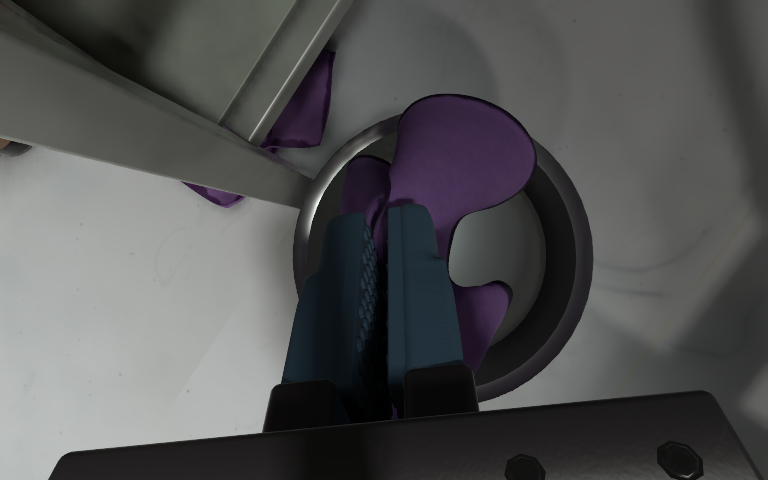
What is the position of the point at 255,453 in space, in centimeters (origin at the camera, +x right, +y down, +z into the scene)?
(-1.8, 3.0, 6.6)

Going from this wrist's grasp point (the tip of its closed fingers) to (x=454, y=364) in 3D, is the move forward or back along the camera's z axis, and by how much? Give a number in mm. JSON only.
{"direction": "back", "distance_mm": 54}

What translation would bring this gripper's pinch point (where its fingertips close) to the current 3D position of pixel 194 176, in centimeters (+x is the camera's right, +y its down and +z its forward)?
(-8.2, -3.3, 6.8)

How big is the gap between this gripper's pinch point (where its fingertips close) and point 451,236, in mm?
102

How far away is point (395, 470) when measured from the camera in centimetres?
6.0

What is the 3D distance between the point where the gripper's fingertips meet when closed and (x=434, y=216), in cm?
2.2

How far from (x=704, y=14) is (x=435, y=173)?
13.91 inches

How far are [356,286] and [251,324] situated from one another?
0.339 m

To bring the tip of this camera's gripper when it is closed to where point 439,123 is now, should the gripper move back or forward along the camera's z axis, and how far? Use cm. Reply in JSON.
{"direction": "forward", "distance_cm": 3.8}

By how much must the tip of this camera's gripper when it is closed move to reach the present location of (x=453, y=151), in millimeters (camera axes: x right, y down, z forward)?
(22, -36, 28)

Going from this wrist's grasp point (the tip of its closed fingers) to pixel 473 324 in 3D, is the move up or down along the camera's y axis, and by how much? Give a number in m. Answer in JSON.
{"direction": "down", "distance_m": 0.026}

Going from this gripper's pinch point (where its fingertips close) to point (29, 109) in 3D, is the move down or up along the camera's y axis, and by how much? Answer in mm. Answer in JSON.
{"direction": "up", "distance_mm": 39}

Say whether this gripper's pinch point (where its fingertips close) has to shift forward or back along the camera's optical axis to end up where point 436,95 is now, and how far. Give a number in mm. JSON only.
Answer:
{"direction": "forward", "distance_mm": 62}

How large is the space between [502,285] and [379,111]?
0.236 meters

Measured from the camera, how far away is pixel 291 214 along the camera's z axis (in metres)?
0.408

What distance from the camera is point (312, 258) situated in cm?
31.2

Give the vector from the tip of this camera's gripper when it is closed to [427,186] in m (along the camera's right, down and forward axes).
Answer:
(0.012, -0.022, 0.009)

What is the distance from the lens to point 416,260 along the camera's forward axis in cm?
10.0

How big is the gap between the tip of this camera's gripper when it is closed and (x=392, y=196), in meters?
0.018

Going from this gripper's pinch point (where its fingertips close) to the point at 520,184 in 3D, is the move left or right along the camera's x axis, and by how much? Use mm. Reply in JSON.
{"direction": "right", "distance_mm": 59}
